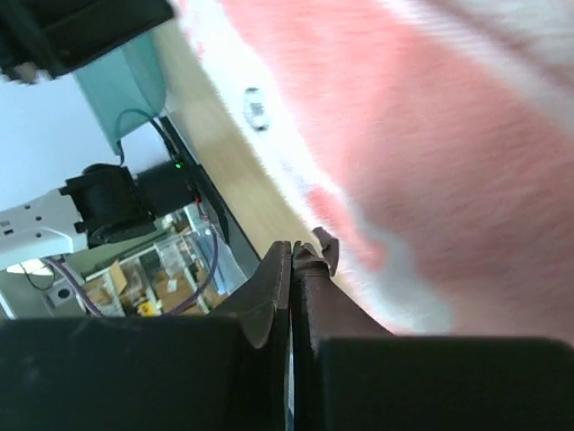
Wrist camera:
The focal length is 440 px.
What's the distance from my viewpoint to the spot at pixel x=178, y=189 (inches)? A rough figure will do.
about 21in
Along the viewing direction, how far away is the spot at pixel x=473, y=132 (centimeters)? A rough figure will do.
about 9cm
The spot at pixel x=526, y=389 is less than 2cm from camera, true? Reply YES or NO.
NO
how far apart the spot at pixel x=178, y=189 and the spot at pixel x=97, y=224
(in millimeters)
about 100mm
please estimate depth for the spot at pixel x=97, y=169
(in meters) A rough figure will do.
about 0.51m
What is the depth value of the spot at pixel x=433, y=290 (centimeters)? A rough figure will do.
about 14cm
